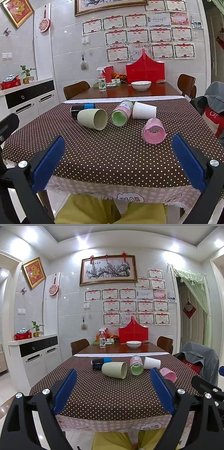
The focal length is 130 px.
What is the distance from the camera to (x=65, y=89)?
1183 mm

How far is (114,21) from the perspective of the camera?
138.2 centimetres

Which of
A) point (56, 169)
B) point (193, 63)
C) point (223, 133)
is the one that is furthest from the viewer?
point (193, 63)

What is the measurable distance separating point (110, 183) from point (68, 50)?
1.781 m

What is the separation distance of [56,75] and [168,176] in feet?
6.385

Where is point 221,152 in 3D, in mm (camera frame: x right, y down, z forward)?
(286, 120, 261)

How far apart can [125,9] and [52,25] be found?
3.562 ft

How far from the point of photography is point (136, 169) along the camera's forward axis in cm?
29.5

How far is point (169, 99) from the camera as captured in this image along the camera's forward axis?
0.743 metres

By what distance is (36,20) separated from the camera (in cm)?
153.8

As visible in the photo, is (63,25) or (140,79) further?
(63,25)

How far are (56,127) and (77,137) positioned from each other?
0.156m

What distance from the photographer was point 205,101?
2.401 ft

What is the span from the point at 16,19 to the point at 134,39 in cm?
173.8

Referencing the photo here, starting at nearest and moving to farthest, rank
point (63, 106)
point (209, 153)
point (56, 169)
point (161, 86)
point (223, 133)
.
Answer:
point (209, 153), point (56, 169), point (223, 133), point (63, 106), point (161, 86)

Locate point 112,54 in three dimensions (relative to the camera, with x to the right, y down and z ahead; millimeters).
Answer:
(4, -695, 1548)

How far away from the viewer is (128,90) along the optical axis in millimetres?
1089

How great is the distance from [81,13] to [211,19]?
2355 millimetres

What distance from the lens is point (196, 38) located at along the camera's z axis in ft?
4.024

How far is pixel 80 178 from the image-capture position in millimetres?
324

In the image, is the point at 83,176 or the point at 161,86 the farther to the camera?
the point at 161,86

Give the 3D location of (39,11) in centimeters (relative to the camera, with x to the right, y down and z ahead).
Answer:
(-120.6, -156.5, 147.4)

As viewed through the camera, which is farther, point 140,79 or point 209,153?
point 140,79
